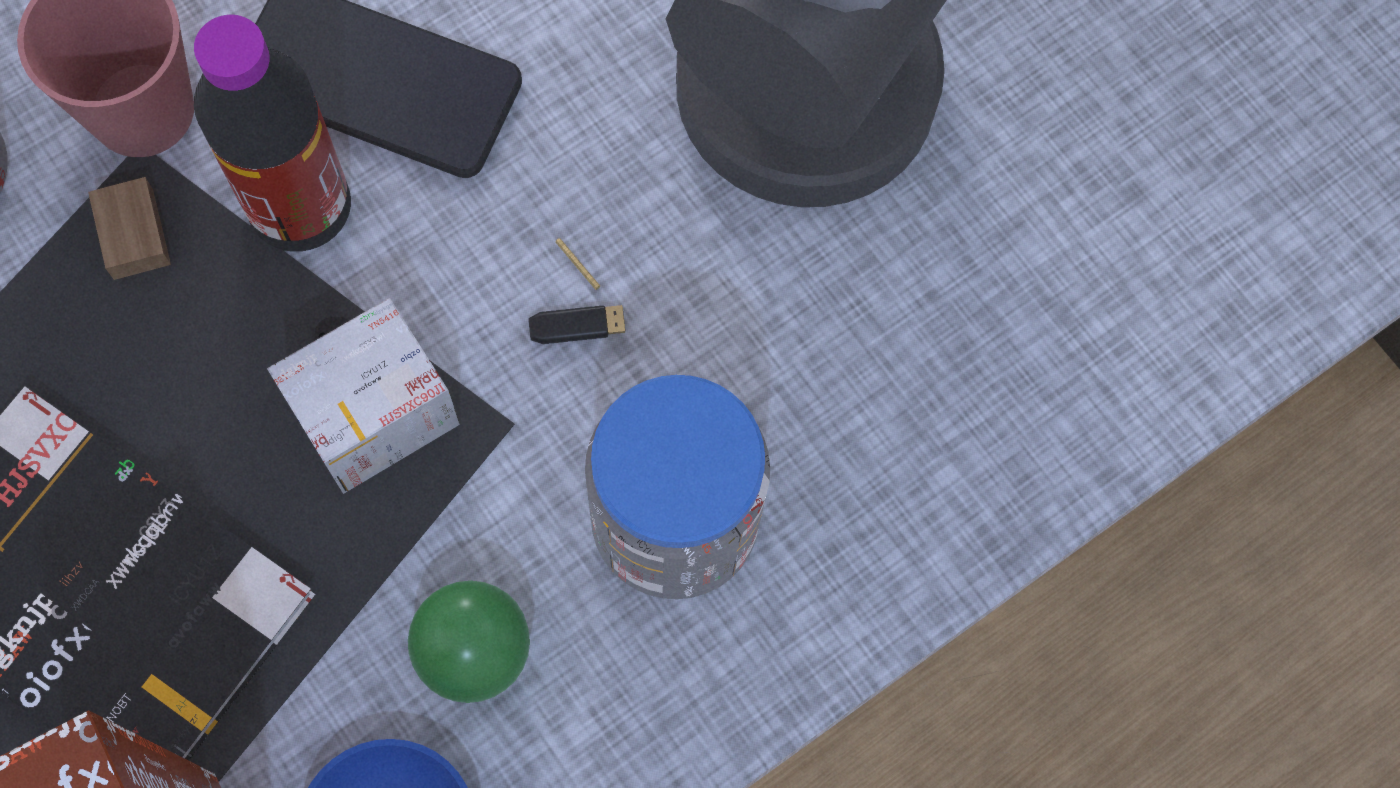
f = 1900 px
Query: How far does the camera sit from the ball located at (468, 641)?
Result: Its depth is about 86.3 centimetres.
Query: From the ball located at (468, 641), how far is the block located at (129, 228)?
Result: It comes to 28.5 centimetres.
Query: I need to know which is nearer the camera, the point at (1261, 672) or the bottle located at (268, 136).
Result: The bottle located at (268, 136).
